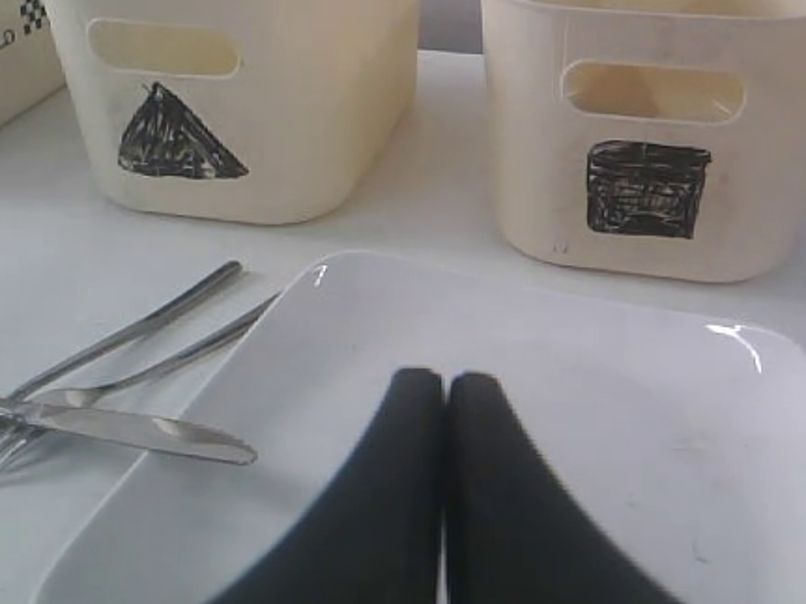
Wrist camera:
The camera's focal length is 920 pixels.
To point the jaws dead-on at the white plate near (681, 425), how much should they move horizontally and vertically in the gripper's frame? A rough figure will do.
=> right by 10 cm, down by 14 cm
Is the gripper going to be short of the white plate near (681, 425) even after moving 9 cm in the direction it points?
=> yep
